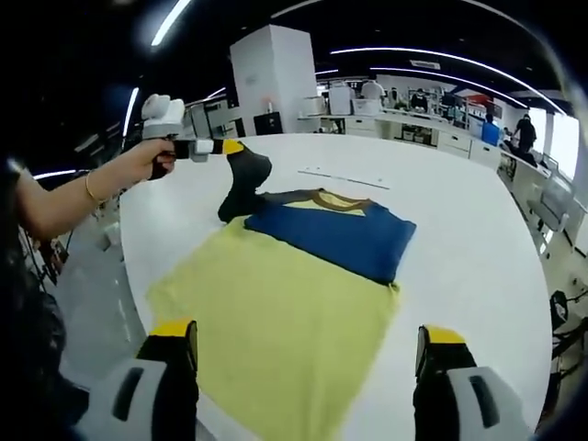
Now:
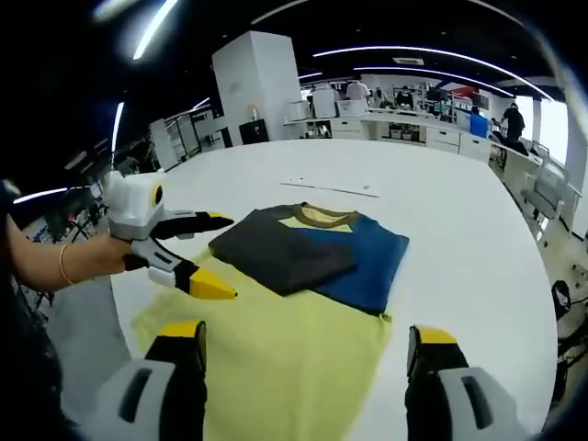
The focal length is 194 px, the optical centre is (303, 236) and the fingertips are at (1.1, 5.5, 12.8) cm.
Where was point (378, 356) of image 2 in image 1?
[388, 322]
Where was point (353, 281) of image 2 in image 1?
[364, 255]
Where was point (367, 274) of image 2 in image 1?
[377, 251]
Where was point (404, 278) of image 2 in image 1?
[411, 258]
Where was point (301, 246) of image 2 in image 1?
[318, 224]
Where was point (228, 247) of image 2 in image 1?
[247, 223]
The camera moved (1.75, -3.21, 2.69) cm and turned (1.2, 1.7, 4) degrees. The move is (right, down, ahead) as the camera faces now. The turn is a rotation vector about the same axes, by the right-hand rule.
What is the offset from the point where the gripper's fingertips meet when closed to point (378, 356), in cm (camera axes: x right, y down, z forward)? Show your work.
Match in image 1: (388, 322)
Lens distortion: too large to triangulate
Estimated depth ≈ 17.1 cm
Right of the camera ≈ 8.2 cm
Down from the camera ≈ 13.1 cm
Offset = (right, down, depth) - fingertips = (8.2, 13.1, 17.1) - (1.1, 5.5, 12.8) = (7.1, 7.6, 4.3) cm
Between the fingers? no
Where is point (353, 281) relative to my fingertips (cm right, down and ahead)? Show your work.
Match in image 1: (364, 255)
Lens distortion: small
Corrected for the turn = (364, 255) rotated by (-1.2, -1.7, -4) degrees = (359, 255)
Disparity in y = 255 - 281 = -26 px
Pixels from centre = 255 - 236 = 19 px
Depth = (focal length × move down - pixels from centre × move ahead) / disparity = (194 × (-3.21) - 19 × 2.69) / (-26) = (-622.74 - 51.11) / (-26) = -673.85 / (-26) = 25.9 cm
Right of the camera ≈ 6.9 cm
Down from the camera ≈ 6.3 cm
Offset = (right, down, depth) - fingertips = (6.9, 6.3, 25.9) - (1.1, 5.5, 12.8) = (5.8, 0.8, 13.1) cm
Between the fingers? no
